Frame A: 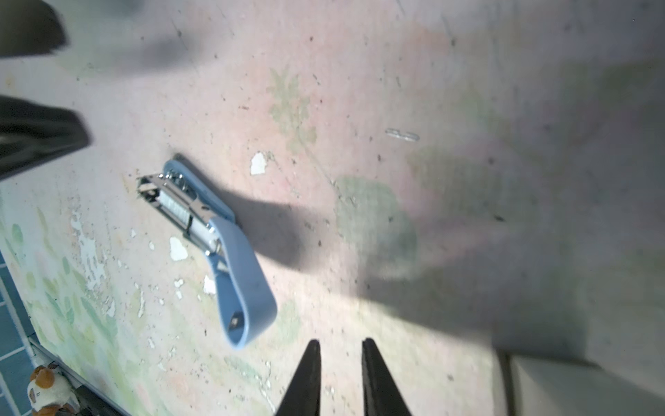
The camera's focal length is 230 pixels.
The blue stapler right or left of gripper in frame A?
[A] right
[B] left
[B] left
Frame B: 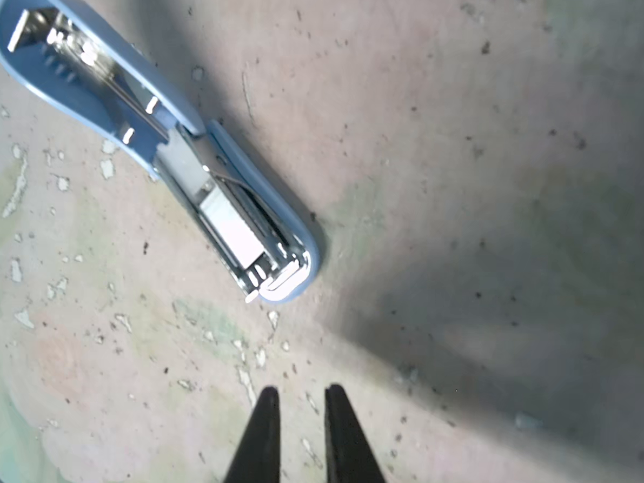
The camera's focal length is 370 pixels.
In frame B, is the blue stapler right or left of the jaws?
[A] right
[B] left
[B] left
